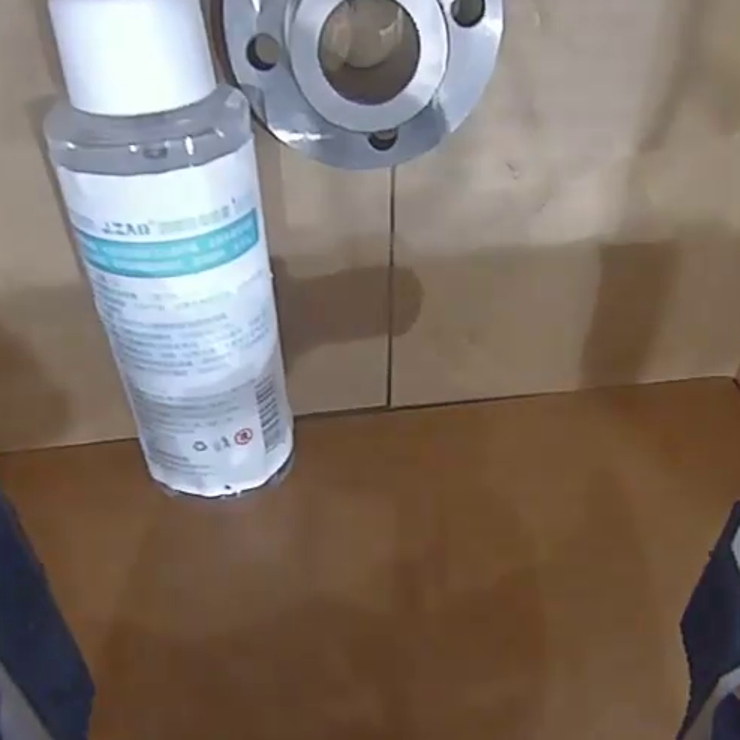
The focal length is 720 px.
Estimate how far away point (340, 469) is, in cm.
19.5
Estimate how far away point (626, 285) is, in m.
0.189
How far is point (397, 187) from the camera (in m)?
0.161
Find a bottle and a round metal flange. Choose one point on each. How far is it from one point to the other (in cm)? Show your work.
Bottle: at (153, 152), depth ≈ 12.2 cm
Round metal flange: at (360, 14), depth ≈ 13.3 cm
Gap in the image plane ≈ 4.7 cm
Depth gap = 13.3 - 12.2 = 1.1 cm
Straight-line distance = √(gap in the image plane² + depth gap²) = √(4.7² + 1.1²) = 4.8 cm
